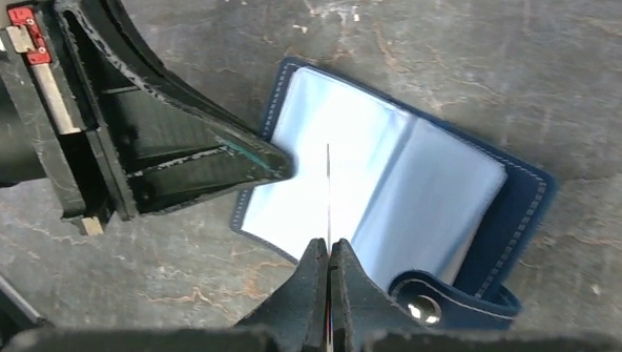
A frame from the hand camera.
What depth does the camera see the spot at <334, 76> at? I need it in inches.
8.9 in

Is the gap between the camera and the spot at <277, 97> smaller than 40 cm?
yes

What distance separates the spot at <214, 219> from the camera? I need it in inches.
11.3 in

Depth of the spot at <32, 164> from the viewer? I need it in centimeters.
20.7 cm

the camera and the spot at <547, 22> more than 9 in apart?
no

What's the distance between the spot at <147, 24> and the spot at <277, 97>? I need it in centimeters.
13.9 cm

